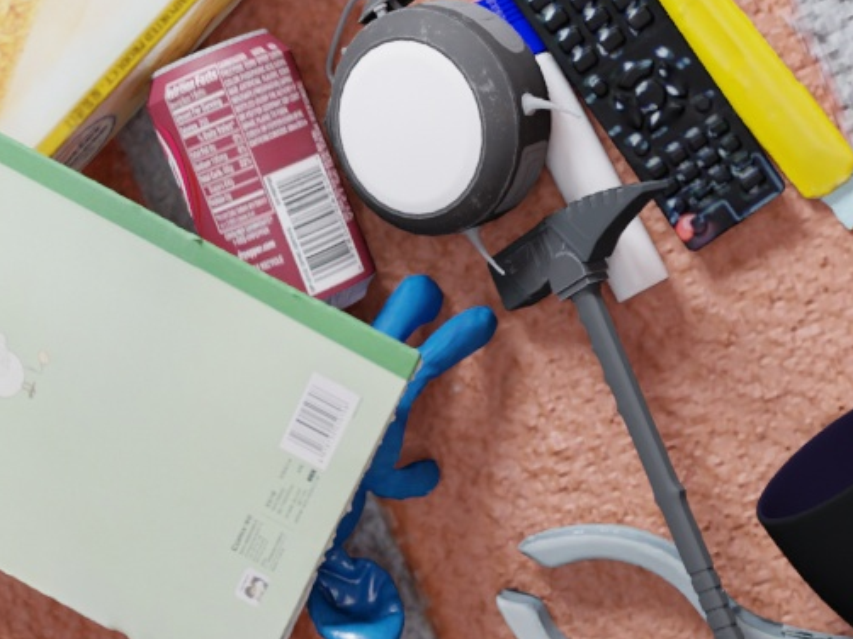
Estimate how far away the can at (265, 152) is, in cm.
64.2
